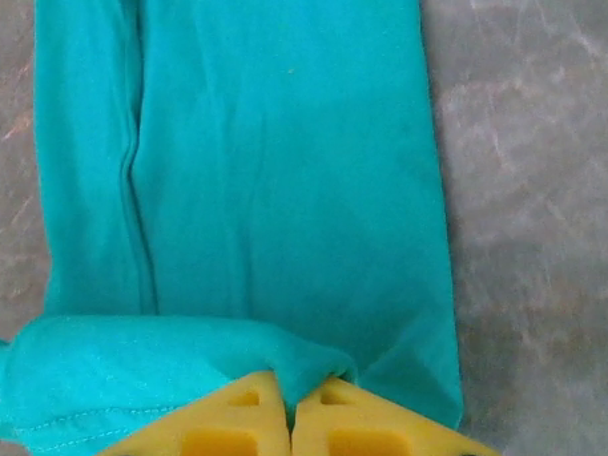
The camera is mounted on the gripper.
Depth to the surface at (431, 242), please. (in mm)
169 millimeters.

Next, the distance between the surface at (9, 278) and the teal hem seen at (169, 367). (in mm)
267 millimeters.

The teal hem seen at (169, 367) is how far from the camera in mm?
115 millimeters.

